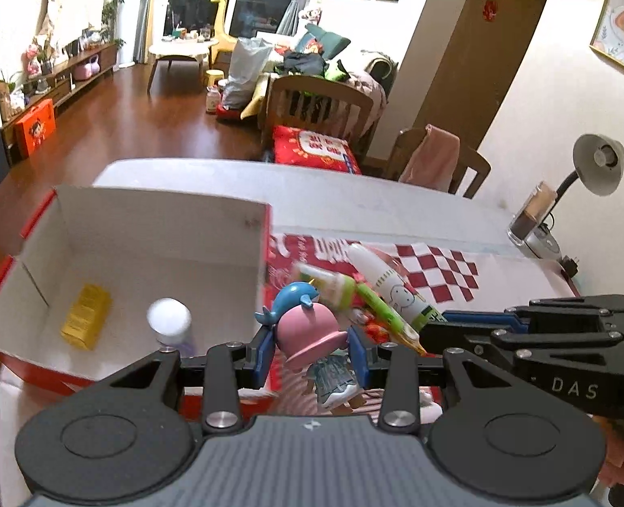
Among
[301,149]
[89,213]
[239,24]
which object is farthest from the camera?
[239,24]

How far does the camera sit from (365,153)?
2.180 m

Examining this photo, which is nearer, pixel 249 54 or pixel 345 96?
pixel 345 96

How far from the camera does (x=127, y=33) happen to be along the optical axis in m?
2.860

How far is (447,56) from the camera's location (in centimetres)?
172.8

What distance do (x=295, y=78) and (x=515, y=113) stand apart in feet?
3.129

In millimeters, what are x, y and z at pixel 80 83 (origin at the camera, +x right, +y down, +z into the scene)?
(-2539, -1886, 2180)

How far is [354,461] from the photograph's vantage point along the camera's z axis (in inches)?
1.74

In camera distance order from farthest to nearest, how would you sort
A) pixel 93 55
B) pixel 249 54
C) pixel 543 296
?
1. pixel 93 55
2. pixel 249 54
3. pixel 543 296

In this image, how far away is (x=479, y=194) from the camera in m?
1.193

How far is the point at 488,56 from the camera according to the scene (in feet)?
5.701

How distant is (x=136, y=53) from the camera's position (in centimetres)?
318.8

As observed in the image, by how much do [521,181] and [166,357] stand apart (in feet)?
4.251

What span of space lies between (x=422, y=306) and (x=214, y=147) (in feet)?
7.144

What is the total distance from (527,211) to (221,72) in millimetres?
3321

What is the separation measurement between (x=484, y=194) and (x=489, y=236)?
655 millimetres

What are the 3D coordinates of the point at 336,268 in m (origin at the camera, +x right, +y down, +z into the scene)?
(0.036, 0.021, 0.442)

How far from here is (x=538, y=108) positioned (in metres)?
0.843

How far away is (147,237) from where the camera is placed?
342 millimetres

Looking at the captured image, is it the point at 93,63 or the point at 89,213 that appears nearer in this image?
the point at 89,213

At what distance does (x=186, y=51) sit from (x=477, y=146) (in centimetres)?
308.2

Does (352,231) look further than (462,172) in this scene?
No

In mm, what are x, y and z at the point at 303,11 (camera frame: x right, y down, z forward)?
(-126, -3633, 3466)
